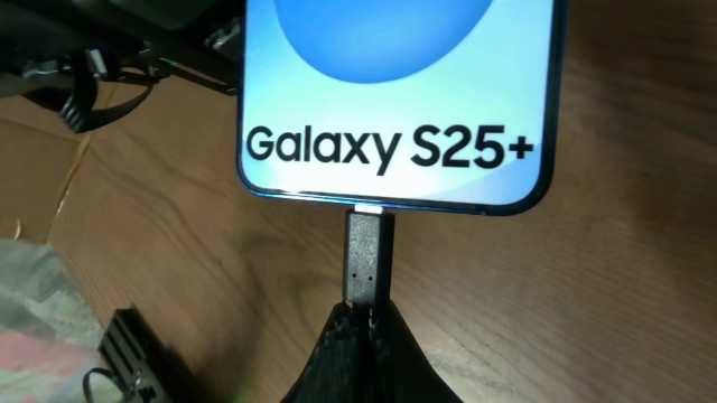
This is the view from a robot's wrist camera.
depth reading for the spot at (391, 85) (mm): 79
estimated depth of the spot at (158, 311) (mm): 456
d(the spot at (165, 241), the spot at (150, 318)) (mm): 99
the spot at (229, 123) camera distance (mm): 464
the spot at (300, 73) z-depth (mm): 84
